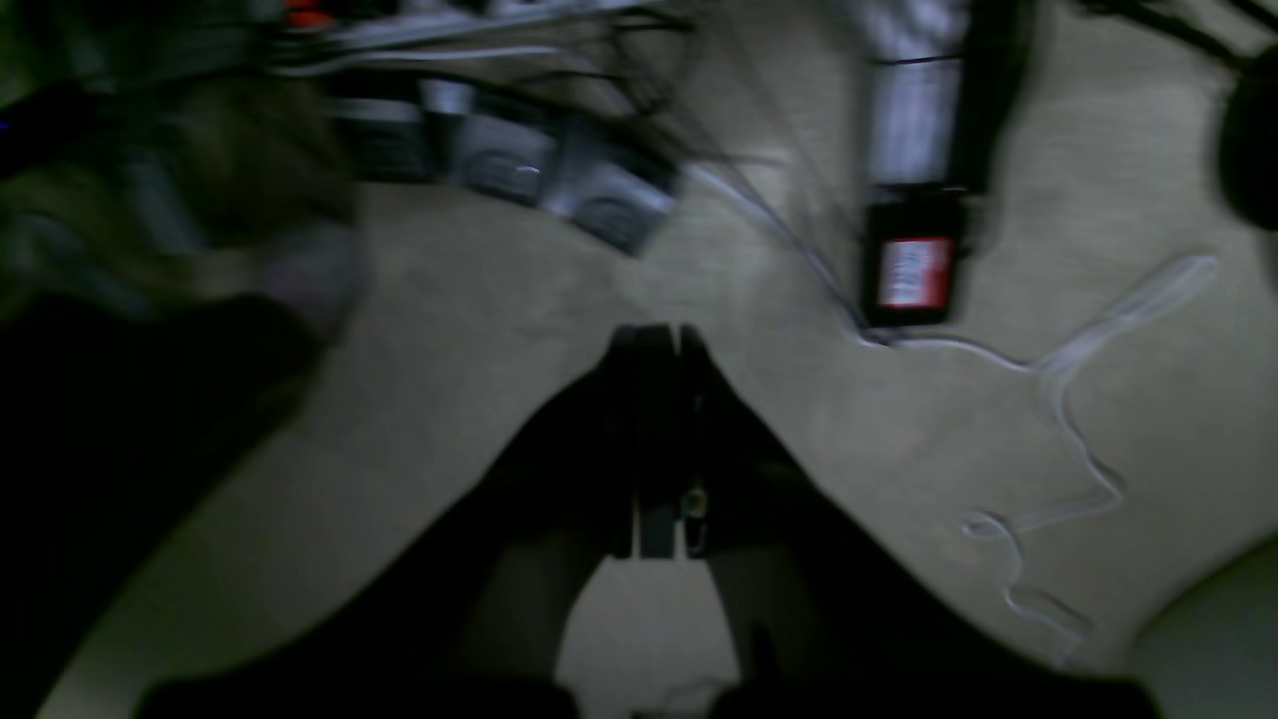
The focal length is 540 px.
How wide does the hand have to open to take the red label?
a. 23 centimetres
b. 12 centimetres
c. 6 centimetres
c.
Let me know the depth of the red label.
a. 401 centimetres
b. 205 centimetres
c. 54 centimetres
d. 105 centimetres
c.
